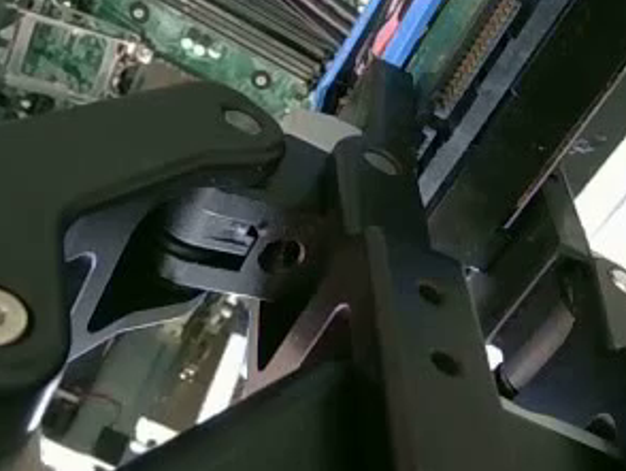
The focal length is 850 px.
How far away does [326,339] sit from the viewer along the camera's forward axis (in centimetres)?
9.7

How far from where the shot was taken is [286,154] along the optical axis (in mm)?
119

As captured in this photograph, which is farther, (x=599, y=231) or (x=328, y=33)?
(x=599, y=231)

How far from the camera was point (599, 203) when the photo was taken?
0.492m

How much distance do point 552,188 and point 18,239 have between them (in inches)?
3.59

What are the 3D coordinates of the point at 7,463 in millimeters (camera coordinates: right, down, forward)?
(-25, 19, 73)

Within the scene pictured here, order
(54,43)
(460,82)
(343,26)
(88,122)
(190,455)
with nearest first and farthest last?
1. (190,455)
2. (88,122)
3. (460,82)
4. (343,26)
5. (54,43)

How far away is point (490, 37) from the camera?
127mm

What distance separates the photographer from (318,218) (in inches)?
4.53

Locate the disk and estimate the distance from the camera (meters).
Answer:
(526, 18), 0.122 meters

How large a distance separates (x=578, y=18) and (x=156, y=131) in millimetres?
62

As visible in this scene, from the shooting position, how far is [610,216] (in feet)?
1.626

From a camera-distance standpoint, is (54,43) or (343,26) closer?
(343,26)

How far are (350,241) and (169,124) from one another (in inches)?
1.04

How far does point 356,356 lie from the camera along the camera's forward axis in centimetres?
8.6

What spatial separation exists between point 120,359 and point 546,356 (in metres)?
0.403

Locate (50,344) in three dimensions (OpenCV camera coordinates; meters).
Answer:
(-0.022, 0.009, 0.072)

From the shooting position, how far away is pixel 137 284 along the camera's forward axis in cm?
10.9
